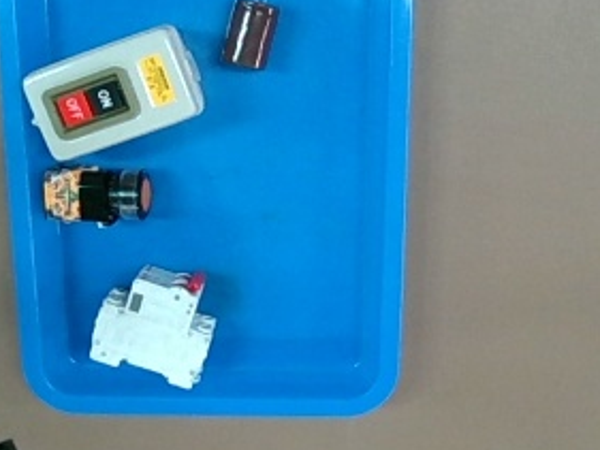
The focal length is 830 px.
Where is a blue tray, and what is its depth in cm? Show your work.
Location: (282, 188)
Endpoints: (7, 168), (406, 168)
Apparent size = 406 - 7 = 399 px
Actual size ≈ 26.2 cm
Distance from the camera = focal length × actual size / apparent size = 830 × 26.2 / 399 = 54.5 cm
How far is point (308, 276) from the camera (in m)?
0.594
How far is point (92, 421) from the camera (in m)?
0.624
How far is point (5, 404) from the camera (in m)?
0.621
